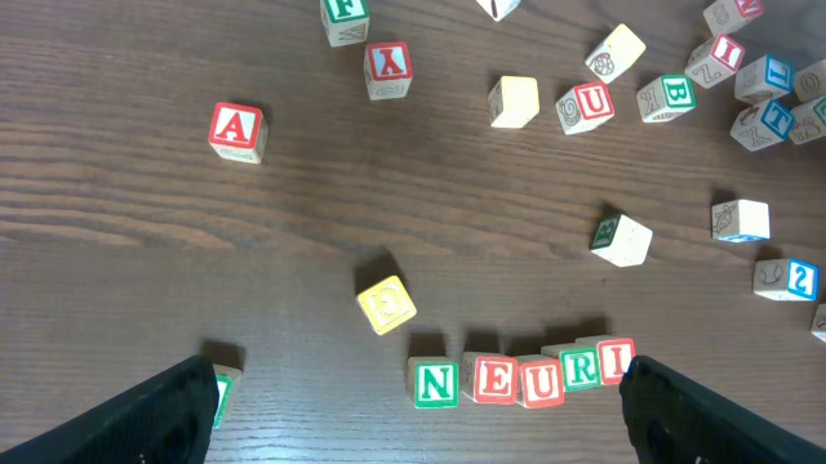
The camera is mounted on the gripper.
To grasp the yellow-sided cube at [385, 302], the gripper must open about 3.0 centimeters.
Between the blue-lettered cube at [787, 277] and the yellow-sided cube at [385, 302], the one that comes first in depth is the yellow-sided cube.
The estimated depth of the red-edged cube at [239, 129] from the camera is 27.7 centimeters.
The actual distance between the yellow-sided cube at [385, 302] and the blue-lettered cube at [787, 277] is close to 33.5 centimeters.
